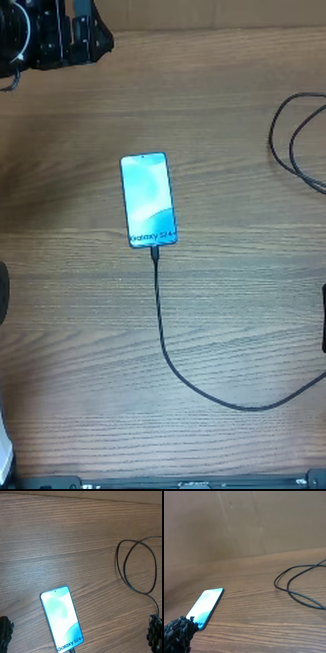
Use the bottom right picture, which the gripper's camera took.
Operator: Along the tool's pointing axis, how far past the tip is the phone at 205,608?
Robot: 251 millimetres.
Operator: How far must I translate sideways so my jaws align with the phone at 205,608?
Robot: Left by 162 millimetres.
